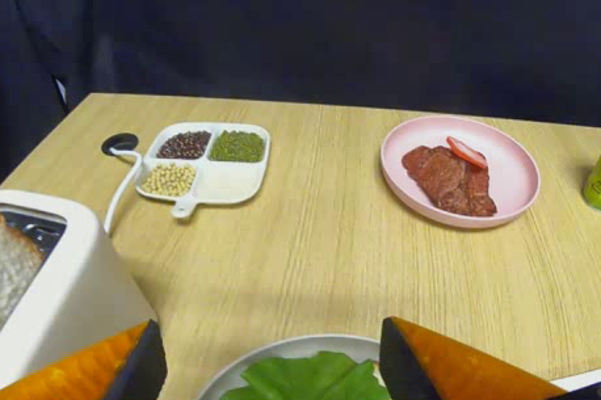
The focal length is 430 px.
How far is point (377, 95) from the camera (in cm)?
75.8
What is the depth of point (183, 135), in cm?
58.9
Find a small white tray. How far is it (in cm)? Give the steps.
Position in the image: (223, 180)
Endpoints: (141, 170), (265, 170)
Size in pixels = 265 - 141 = 124 px
True size: about 15.8 cm
Distance from the camera = focal length * true size / size in pixels = 430 * 15.8 / 124 = 54.8 cm
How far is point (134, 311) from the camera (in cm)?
28.1
